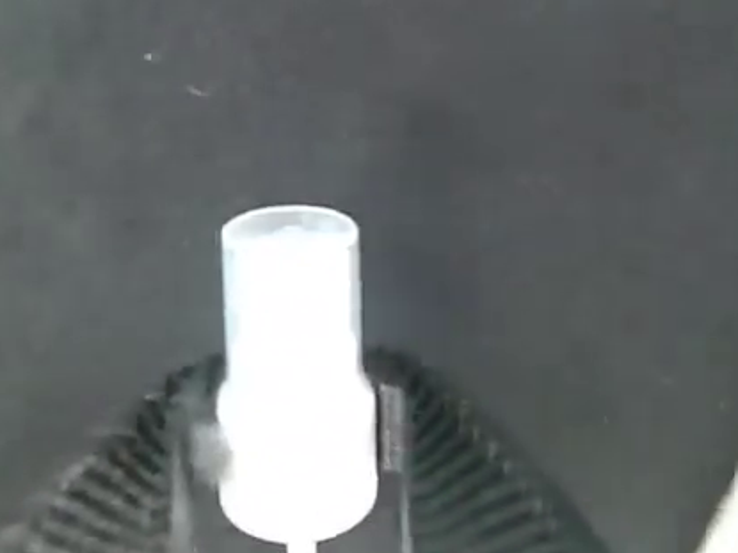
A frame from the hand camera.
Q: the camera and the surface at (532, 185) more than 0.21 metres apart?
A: no
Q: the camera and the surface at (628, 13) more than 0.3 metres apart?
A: no
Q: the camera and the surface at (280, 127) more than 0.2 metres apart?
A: no
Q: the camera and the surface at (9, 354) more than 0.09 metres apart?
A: yes
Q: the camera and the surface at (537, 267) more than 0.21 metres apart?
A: no
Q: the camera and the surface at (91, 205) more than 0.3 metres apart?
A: no
